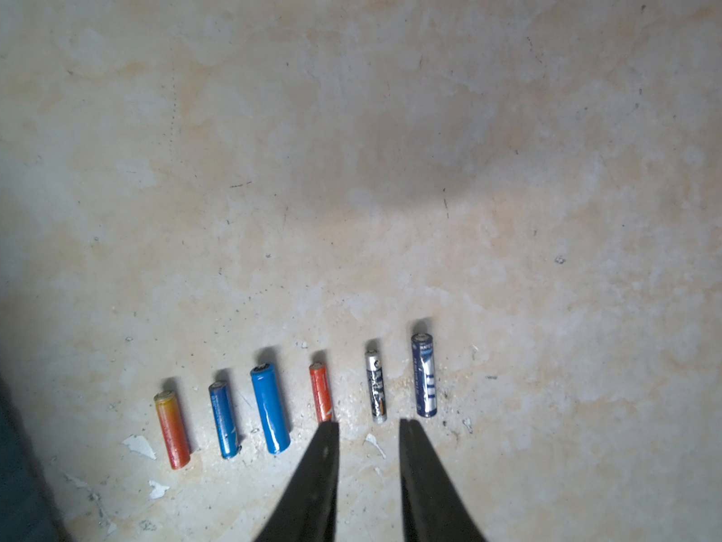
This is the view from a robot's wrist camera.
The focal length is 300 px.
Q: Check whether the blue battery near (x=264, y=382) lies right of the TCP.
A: no
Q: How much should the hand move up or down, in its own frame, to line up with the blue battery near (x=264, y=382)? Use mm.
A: down 48 mm
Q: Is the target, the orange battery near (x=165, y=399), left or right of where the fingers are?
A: left
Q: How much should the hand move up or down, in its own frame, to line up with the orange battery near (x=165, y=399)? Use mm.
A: down 55 mm
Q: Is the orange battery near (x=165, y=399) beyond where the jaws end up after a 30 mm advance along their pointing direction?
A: yes
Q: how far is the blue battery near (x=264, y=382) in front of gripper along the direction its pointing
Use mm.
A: around 67 mm
